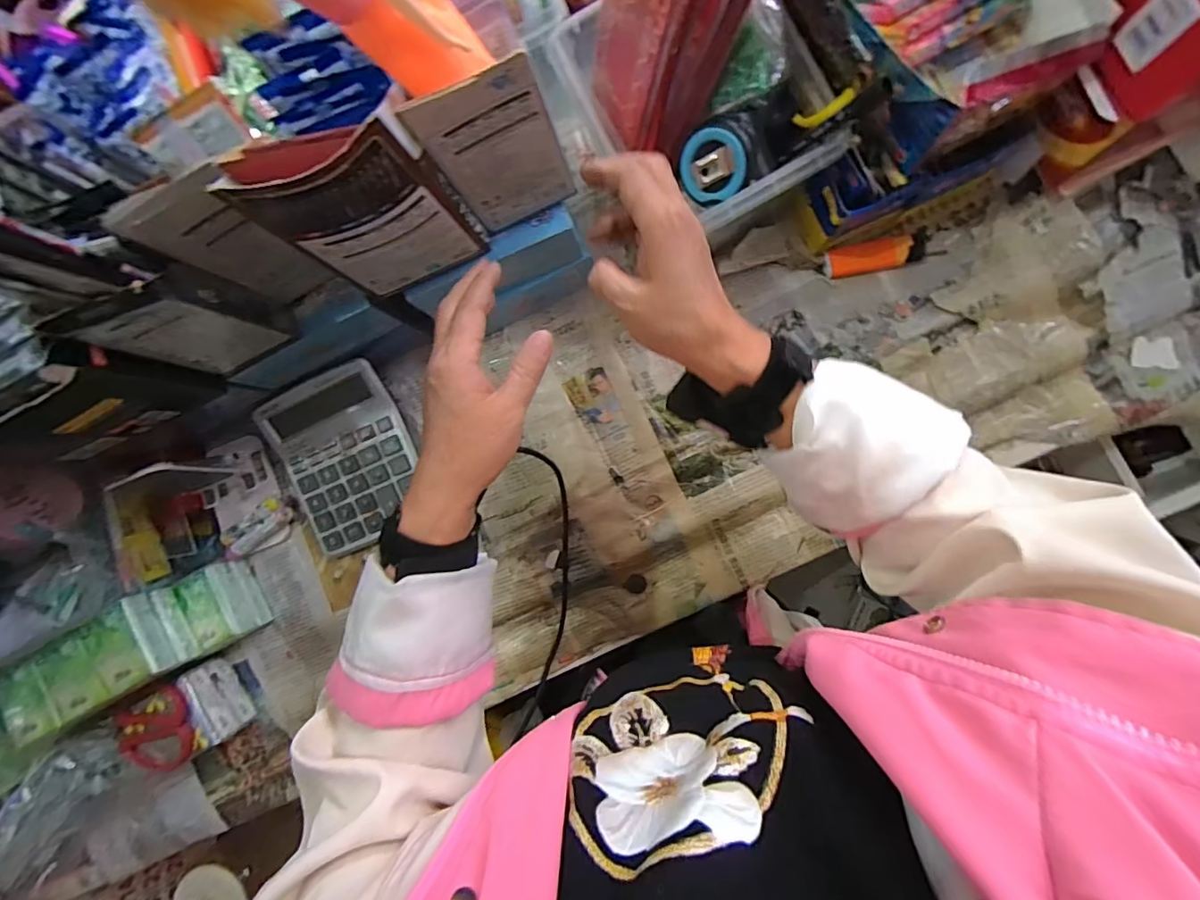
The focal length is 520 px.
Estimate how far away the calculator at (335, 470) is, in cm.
51.4
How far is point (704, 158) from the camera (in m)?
0.39
